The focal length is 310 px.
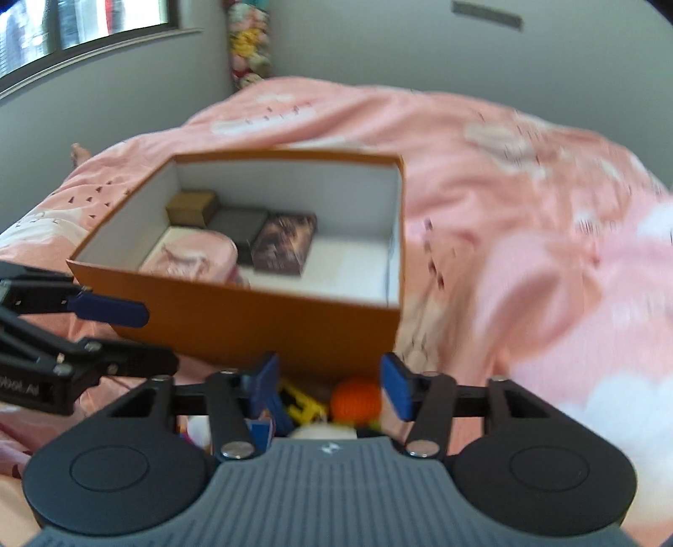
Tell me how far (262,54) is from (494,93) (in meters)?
1.529

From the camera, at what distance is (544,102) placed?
1.368m

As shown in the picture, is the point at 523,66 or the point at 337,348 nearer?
the point at 337,348

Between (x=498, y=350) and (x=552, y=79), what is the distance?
2.071 meters

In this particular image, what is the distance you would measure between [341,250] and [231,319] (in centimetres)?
19.7

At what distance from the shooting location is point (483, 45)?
4.283ft

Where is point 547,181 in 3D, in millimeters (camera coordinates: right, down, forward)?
(441, -208, 504)

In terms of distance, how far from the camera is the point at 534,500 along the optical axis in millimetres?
37

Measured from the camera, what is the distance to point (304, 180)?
363mm

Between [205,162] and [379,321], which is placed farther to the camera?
[205,162]

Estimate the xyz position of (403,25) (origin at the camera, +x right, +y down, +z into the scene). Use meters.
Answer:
(0.446, -1.574, 1.400)

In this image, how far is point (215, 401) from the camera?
7.8cm

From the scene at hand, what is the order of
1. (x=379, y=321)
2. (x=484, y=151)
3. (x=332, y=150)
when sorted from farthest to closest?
(x=484, y=151) > (x=332, y=150) > (x=379, y=321)

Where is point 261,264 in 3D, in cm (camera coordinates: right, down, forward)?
(-7.8, -2.2, 35.3)

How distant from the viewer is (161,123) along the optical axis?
4.733 feet

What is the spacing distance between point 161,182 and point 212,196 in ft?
0.239

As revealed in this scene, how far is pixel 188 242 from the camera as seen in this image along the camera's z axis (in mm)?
316

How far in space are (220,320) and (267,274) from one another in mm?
142

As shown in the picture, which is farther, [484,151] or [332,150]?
[484,151]

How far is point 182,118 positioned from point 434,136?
1.702m

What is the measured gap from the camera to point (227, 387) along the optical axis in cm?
8.6

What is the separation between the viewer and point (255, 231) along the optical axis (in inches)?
14.22

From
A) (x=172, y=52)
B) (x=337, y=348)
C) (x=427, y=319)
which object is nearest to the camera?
(x=337, y=348)
